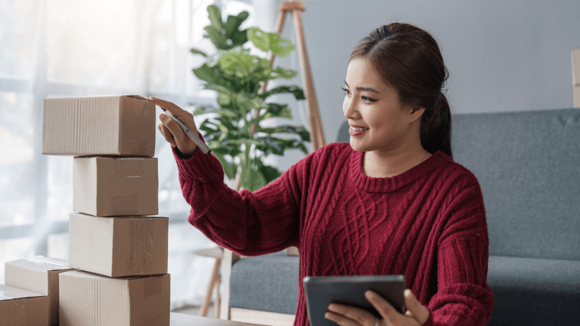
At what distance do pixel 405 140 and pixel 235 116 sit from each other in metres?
1.21

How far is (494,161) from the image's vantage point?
2021 millimetres

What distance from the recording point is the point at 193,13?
2.64m

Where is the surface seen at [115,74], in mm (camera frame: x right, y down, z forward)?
(-793, -401, 2256)

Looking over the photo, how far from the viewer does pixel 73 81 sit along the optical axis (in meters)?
2.08

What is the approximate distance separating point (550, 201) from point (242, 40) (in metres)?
1.44

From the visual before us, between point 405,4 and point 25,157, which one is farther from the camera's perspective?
point 405,4

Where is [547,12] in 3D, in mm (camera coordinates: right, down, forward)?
(1250, -729, 2402)

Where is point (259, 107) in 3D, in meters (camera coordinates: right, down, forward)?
(-0.13, -0.23, 2.06)

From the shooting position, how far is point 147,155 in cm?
87

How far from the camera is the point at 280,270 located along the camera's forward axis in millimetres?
1822

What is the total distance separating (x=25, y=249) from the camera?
1.92m

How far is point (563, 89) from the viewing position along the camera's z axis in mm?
2393

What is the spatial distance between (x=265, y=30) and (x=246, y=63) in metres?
1.22

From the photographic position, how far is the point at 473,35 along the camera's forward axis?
102 inches

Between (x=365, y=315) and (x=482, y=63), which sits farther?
(x=482, y=63)

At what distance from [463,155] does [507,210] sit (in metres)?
0.28

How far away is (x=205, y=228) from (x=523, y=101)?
6.62ft

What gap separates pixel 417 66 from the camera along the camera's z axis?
1007 millimetres

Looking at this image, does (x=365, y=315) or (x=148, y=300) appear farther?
(x=148, y=300)

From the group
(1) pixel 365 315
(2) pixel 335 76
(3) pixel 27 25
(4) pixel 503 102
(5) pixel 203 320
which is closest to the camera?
(1) pixel 365 315

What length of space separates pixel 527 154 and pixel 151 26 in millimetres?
1789

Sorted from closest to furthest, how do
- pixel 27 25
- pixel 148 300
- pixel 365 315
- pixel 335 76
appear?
pixel 365 315
pixel 148 300
pixel 27 25
pixel 335 76
